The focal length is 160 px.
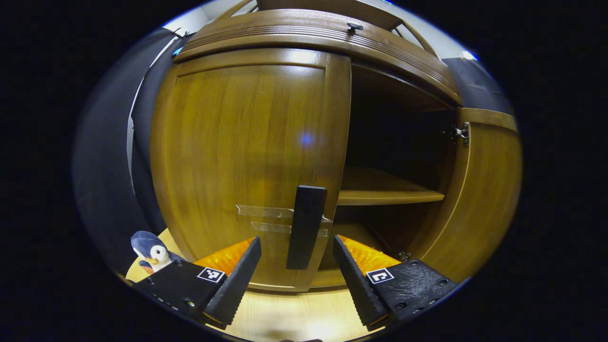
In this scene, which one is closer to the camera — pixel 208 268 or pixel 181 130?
pixel 208 268

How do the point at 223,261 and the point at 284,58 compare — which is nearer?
the point at 223,261

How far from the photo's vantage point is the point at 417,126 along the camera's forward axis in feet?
0.974

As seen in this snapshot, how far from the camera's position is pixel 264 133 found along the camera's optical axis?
15.2 cm

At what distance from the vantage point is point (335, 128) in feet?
0.519

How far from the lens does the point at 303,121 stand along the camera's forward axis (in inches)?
6.02

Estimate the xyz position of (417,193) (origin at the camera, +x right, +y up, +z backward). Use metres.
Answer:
(0.198, -0.041, -0.205)

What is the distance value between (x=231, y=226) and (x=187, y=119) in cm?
17.1

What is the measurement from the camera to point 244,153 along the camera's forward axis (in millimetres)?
156

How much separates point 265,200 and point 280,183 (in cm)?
3.0

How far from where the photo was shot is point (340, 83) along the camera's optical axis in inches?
5.62

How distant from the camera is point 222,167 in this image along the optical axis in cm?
15.8

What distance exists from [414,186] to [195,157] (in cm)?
37.4

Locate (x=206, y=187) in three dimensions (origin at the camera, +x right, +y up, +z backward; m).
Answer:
(-0.121, -0.022, -0.163)

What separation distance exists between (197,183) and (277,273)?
0.724ft

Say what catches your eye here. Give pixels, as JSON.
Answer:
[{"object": "grey-and-white penguin plush toy", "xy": [152, 251]}, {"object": "black upright bar handle", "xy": [306, 227]}, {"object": "double-door shoe cabinet", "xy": [313, 35]}]

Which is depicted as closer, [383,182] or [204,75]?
[204,75]

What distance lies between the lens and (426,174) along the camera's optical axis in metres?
0.268
